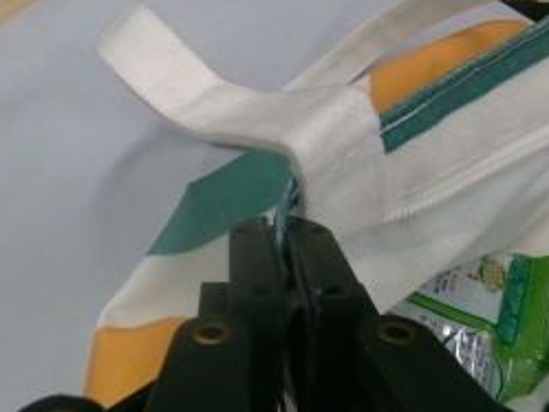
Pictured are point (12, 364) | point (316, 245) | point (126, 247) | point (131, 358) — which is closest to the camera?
point (316, 245)

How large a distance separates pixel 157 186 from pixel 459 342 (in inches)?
6.48

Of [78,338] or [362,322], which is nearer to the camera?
[362,322]

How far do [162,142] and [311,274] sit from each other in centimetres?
19.4

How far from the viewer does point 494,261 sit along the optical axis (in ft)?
0.80

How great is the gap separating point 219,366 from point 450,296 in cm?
19.2

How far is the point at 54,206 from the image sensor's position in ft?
0.76

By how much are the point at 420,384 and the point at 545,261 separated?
8.95 inches

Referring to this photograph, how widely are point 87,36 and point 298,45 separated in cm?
13.2

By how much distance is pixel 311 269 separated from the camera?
0.09 meters

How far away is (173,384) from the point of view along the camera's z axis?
6.0cm

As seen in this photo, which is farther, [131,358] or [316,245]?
[131,358]

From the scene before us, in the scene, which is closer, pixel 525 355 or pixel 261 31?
pixel 525 355

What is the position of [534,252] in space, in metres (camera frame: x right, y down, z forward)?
(0.134, 0.024, 0.260)

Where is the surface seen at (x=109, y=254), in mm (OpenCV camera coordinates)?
(-81, 24, 227)

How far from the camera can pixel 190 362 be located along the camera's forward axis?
6.4 centimetres

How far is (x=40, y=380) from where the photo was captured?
0.638 feet

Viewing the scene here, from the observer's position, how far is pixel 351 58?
0.29 m

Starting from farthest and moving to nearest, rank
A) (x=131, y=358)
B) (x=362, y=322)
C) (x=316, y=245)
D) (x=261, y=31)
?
1. (x=261, y=31)
2. (x=131, y=358)
3. (x=316, y=245)
4. (x=362, y=322)

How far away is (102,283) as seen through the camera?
220mm

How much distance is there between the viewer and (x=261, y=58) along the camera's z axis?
304mm

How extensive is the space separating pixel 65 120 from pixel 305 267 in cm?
21.2

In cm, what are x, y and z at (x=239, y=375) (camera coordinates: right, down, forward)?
(-0.5, 2.2, 6.2)
